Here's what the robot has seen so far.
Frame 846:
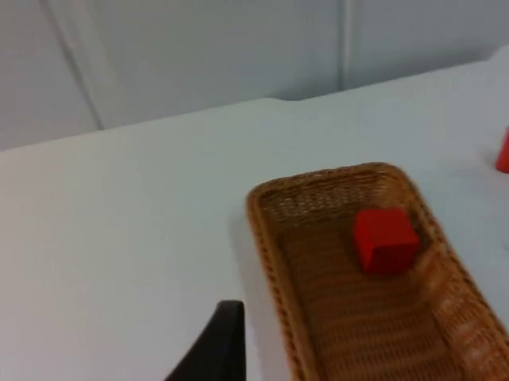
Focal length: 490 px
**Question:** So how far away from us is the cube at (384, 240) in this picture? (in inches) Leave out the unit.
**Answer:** 19.6

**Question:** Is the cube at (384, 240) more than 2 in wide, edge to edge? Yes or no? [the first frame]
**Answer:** Yes

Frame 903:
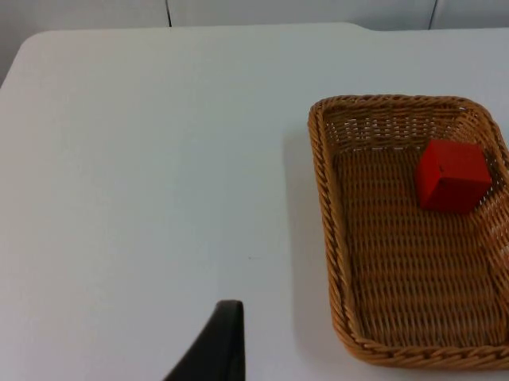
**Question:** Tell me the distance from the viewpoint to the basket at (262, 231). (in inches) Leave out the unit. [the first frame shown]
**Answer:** 20.4

